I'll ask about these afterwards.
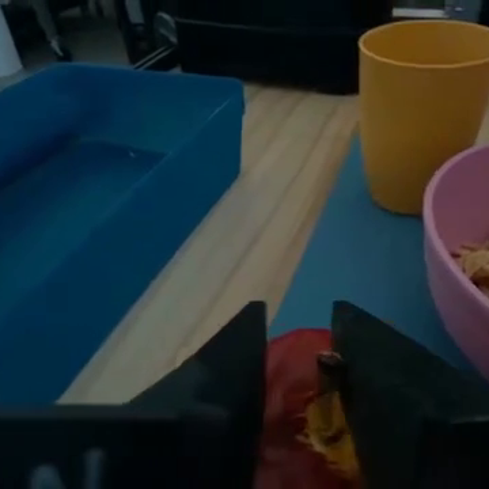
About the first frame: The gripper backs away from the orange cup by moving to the left.
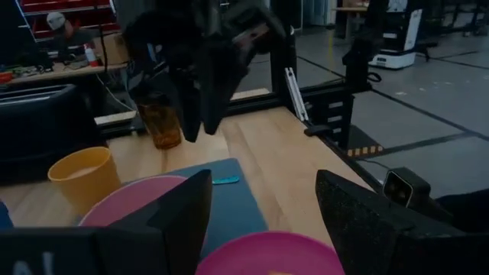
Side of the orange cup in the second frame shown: left.
